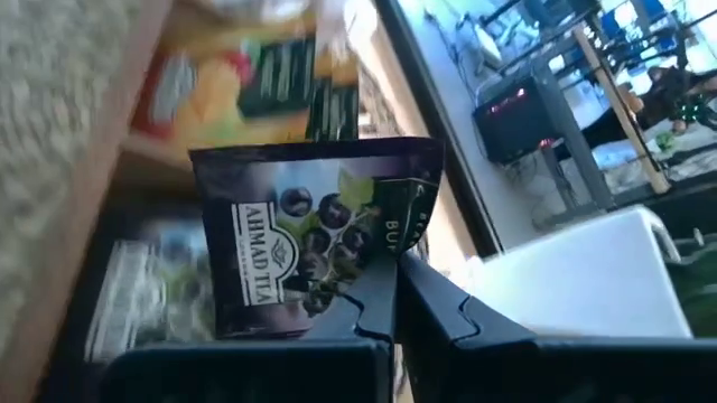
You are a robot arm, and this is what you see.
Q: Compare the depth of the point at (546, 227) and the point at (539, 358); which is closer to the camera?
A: The point at (539, 358)
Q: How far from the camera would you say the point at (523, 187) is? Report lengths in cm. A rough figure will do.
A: 288 cm
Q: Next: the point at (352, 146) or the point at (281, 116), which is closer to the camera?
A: The point at (352, 146)
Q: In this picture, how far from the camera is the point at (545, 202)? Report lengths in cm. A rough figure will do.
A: 276 cm
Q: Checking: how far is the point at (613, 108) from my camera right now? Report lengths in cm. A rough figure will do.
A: 219 cm
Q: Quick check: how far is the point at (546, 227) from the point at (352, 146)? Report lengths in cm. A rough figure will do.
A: 316 cm
